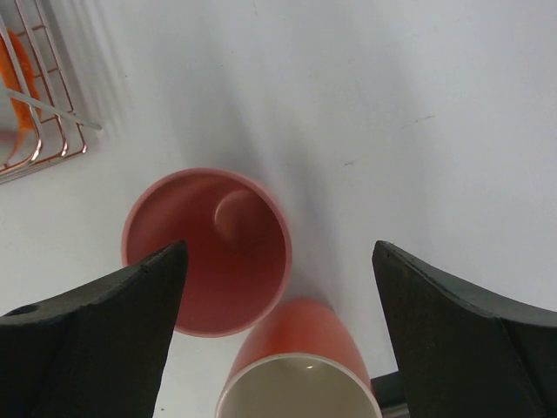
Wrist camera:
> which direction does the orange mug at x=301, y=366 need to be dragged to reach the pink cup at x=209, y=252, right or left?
left
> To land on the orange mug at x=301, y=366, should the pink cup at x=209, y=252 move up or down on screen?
down
